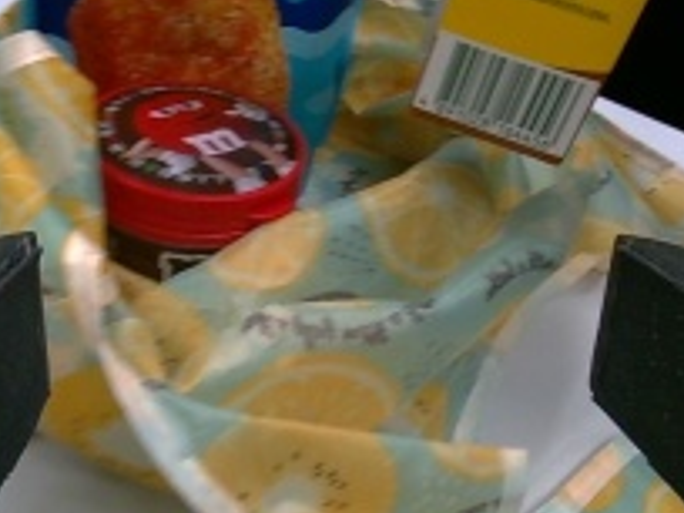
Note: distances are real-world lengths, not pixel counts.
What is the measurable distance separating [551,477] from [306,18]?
0.570 ft

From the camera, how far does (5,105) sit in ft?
0.540

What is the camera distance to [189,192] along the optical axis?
0.183m

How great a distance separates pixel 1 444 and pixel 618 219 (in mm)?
280

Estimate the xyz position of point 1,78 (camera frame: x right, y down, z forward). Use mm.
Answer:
(-78, -41, 162)

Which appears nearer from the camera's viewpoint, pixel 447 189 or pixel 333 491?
pixel 333 491

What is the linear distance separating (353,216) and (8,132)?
0.091 meters

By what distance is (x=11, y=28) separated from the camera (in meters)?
0.214

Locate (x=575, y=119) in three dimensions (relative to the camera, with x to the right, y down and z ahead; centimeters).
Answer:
(5.5, -3.3, 18.0)

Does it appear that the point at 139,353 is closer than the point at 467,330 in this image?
Yes

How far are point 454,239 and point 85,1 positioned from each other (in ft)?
0.422

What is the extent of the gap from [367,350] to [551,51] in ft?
0.266

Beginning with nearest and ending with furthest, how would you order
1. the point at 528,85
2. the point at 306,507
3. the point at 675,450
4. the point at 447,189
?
the point at 675,450 → the point at 306,507 → the point at 528,85 → the point at 447,189

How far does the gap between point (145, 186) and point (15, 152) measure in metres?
0.032

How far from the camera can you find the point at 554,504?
0.718ft

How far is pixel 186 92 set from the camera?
0.714ft

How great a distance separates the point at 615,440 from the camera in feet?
0.814

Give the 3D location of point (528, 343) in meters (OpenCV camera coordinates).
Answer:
(0.069, 0.033, 0.282)

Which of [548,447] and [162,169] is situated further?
[548,447]

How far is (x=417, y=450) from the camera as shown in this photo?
167 millimetres

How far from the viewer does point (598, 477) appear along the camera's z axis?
0.231m

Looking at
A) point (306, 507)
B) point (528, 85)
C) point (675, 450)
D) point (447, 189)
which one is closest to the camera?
point (675, 450)

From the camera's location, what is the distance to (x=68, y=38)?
213 millimetres
